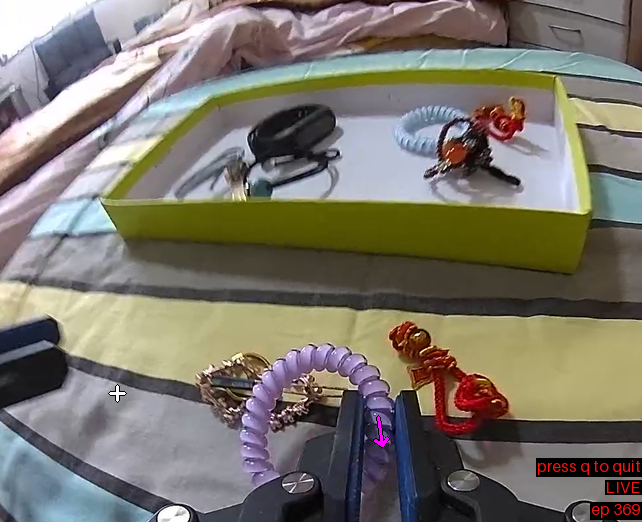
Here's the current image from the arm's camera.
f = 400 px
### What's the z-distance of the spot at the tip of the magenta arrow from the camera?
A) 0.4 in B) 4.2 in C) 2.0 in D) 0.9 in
B

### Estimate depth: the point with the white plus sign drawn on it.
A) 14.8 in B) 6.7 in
B

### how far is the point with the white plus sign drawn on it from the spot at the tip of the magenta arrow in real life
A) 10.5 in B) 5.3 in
B

